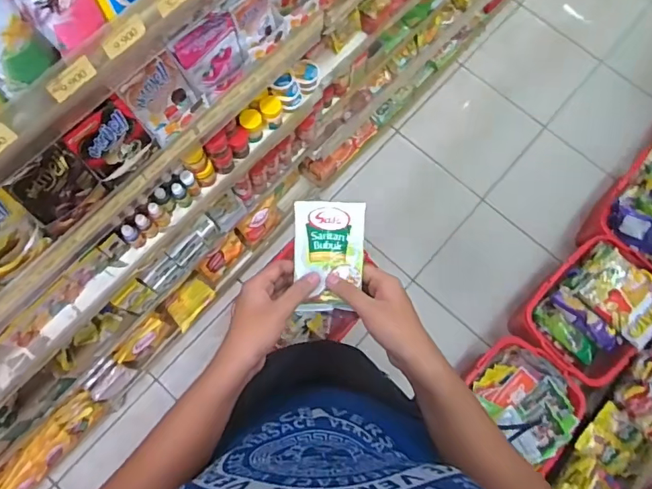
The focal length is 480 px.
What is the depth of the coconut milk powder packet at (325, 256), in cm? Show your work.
Edge pixels: (328, 201), (328, 310)
Real span ≈ 12.0 cm
Apparent span = 310 − 201 = 109 px
Depth = focal length × real span / apparent span = 480 × 12.0 / 109 = 52.8 cm
